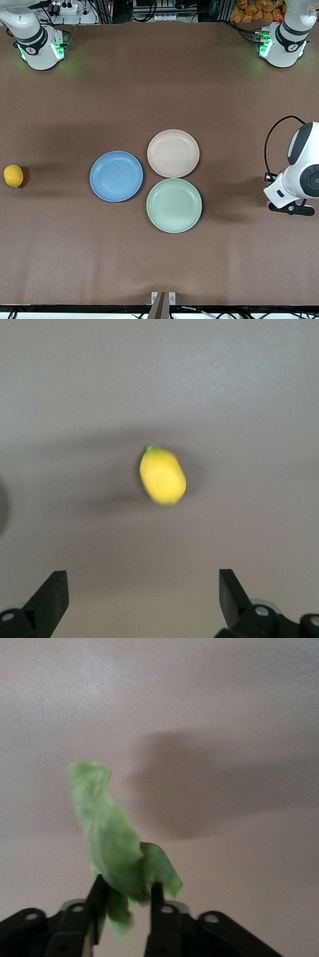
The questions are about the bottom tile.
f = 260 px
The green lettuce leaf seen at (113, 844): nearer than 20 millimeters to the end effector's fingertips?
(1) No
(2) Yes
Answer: (1)
